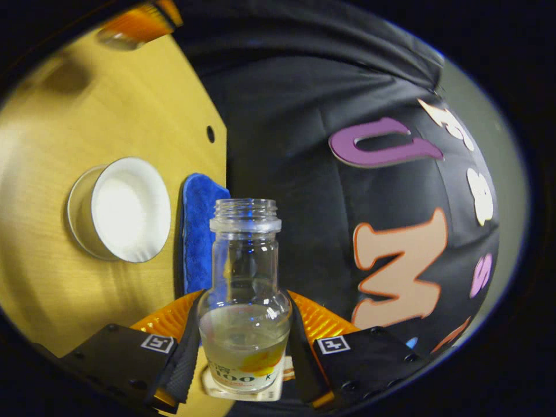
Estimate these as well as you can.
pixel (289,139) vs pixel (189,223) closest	pixel (189,223)
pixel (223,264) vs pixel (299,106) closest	pixel (223,264)
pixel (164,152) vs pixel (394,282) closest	pixel (164,152)
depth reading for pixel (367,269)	42.1 cm
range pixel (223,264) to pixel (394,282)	50.1 cm
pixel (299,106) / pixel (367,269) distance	57.4 cm
